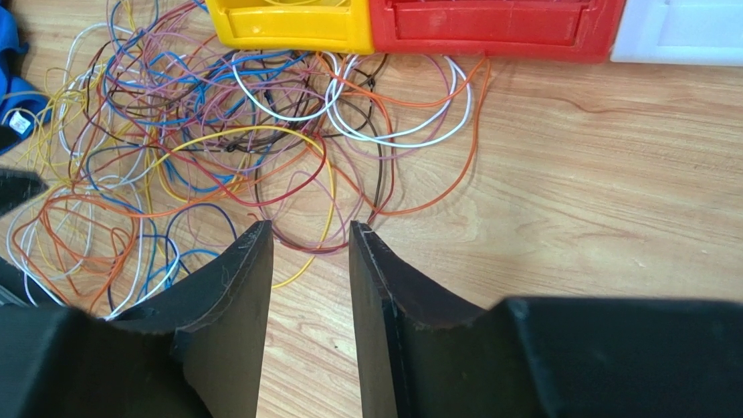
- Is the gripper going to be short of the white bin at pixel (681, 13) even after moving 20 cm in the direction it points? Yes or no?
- no
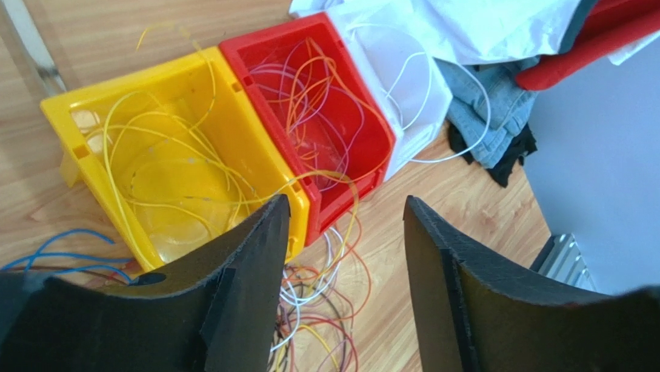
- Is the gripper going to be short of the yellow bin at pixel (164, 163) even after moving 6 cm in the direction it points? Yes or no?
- yes
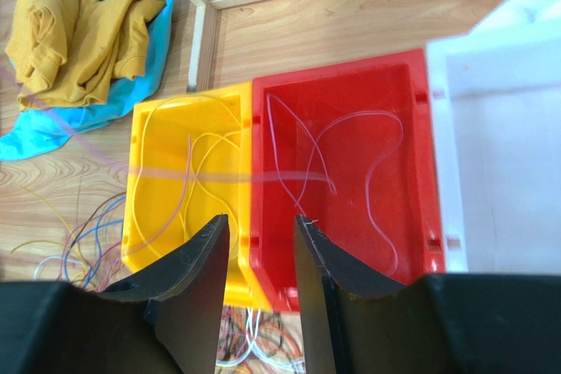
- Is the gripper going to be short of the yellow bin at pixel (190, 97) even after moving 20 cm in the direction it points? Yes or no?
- no
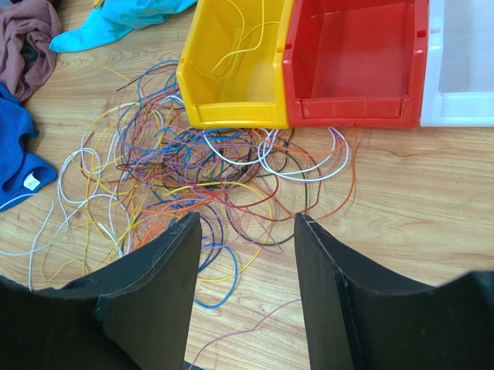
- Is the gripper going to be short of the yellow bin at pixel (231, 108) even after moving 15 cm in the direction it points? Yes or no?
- yes
